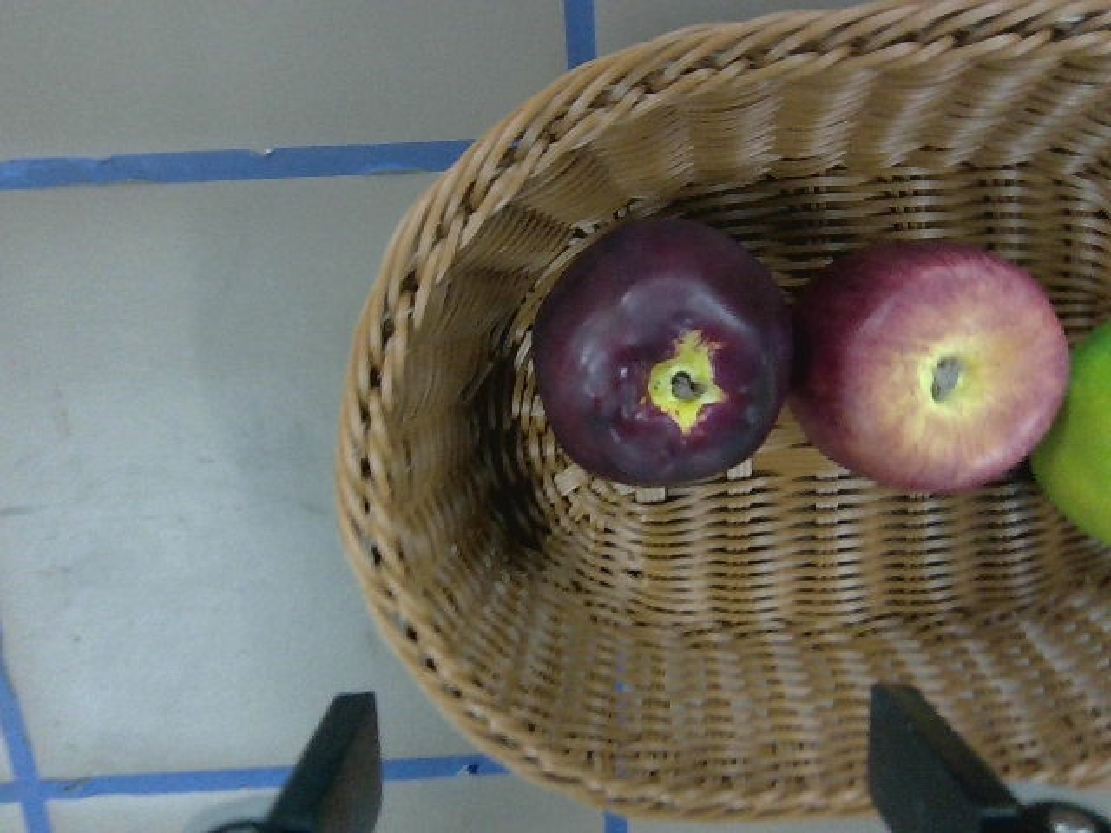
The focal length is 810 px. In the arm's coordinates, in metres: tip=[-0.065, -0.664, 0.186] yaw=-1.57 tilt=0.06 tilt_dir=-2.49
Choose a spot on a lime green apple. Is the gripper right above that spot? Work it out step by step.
Lime green apple: pixel (1070, 460)
Spot straight below the gripper: (578, 511)
Gap right in the picture ≈ 0.158 m
Gap up in the picture ≈ 0.023 m
Picture right, in the arm's axes = (cos(yaw), sin(yaw)) = (cos(-1.57), sin(-1.57)) = (0.001, -1.000)
Picture up, in the arm's axes = (-sin(yaw), cos(yaw)) = (1.000, 0.001)
Move = gap right * picture right + gap up * picture up = 0.158 * (0.001, -1.000) + 0.023 * (1.000, 0.001) = (0.023, -0.158) m
Goal = tip + move = (-0.065, -0.664) + (0.023, -0.158) = (-0.042, -0.822) m
Distance to move = sqrt(0.023^2 + (-0.158)^2) = 0.160 m
Lined up (within 0.02 m)? 0.160 >= 0.02, so no
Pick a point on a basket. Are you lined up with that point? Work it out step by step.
Basket: pixel (662, 651)
Spot straight below the gripper: (578, 511)
Gap right in the picture ≈ 0.030 m
Gap up in the picture ≈ -0.053 m
Picture right, in the arm's axes = (cos(yaw), sin(yaw)) = (cos(-1.57), sin(-1.57)) = (0.001, -1.000)
Picture up, in the arm's axes = (-sin(yaw), cos(yaw)) = (1.000, 0.001)
Move = gap right * picture right + gap up * picture up = 0.030 * (0.001, -1.000) + (-0.053) * (1.000, 0.001) = (-0.053, -0.030) m
Goal = tip + move = (-0.065, -0.664) + (-0.053, -0.030) = (-0.118, -0.694) m
Distance to move = sqrt((-0.053)^2 + (-0.030)^2) = 0.061 m
Lined up (within 0.02 m)? 0.061 >= 0.02, so no
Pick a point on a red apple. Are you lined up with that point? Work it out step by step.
Red apple: pixel (931, 377)
Spot straight below the gripper: (578, 511)
Gap right in the picture ≈ 0.097 m
Gap up in the picture ≈ 0.055 m
Picture right, in the arm's axes = (cos(yaw), sin(yaw)) = (cos(-1.57), sin(-1.57)) = (0.001, -1.000)
Picture up, in the arm's axes = (-sin(yaw), cos(yaw)) = (1.000, 0.001)
Move = gap right * picture right + gap up * picture up = 0.097 * (0.001, -1.000) + 0.055 * (1.000, 0.001) = (0.055, -0.097) m
Goal = tip + move = (-0.065, -0.664) + (0.055, -0.097) = (-0.010, -0.761) m
Distance to move = sqrt(0.055^2 + (-0.097)^2) = 0.112 m
Lined up (within 0.02 m)? 0.112 >= 0.02, so no
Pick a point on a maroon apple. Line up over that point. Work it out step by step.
Maroon apple: pixel (662, 334)
Spot straight below the gripper: (578, 511)
Gap right in the picture ≈ 0.020 m
Gap up in the picture ≈ 0.069 m
Picture right, in the arm's axes = (cos(yaw), sin(yaw)) = (cos(-1.57), sin(-1.57)) = (0.001, -1.000)
Picture up, in the arm's axes = (-sin(yaw), cos(yaw)) = (1.000, 0.001)
Move = gap right * picture right + gap up * picture up = 0.020 * (0.001, -1.000) + 0.069 * (1.000, 0.001) = (0.069, -0.020) m
Goal = tip + move = (-0.065, -0.664) + (0.069, -0.020) = (0.004, -0.684) m
Distance to move = sqrt(0.069^2 + (-0.020)^2) = 0.072 m
Lined up before the move (within 0.02 m)? 0.072 >= 0.02, so no
